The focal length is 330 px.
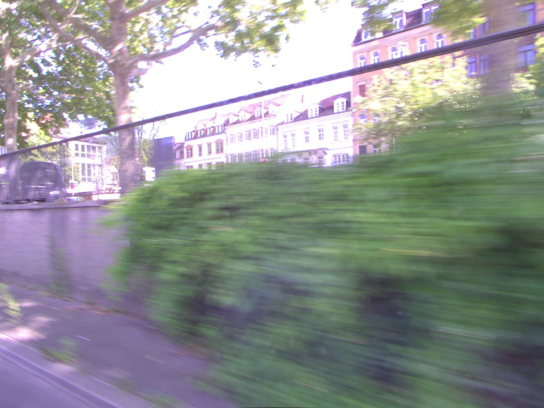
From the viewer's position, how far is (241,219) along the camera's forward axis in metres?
2.91

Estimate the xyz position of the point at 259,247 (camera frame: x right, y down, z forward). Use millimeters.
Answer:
(-99, 326, 2612)

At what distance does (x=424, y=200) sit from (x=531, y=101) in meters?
0.93

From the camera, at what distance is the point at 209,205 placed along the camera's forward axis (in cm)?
289

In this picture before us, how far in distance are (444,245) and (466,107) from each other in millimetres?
1085

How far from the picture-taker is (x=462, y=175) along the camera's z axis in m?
2.03

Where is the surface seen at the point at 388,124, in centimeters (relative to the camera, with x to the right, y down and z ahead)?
(95, -62, 271)

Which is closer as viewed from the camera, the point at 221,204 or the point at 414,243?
the point at 414,243

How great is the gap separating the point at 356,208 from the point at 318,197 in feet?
1.01

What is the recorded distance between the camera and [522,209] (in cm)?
167

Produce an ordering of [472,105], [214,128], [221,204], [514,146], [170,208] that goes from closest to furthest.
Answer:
[514,146], [472,105], [221,204], [170,208], [214,128]

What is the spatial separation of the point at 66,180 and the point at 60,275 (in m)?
1.51

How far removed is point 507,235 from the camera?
1.74 m

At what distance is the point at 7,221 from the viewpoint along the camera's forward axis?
6454mm

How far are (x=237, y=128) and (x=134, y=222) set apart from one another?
4.66 feet

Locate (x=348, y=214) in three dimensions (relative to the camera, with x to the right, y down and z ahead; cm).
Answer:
(55, 7, 241)

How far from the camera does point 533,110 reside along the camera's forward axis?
6.87 ft

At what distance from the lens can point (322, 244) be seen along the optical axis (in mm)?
2264

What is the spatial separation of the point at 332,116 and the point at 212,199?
1.33 m

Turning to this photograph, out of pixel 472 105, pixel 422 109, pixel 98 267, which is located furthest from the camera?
pixel 98 267

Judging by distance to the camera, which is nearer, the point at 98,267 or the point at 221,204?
the point at 221,204

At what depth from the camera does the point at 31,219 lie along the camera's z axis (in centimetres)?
590

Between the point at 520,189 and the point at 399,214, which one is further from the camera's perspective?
the point at 399,214
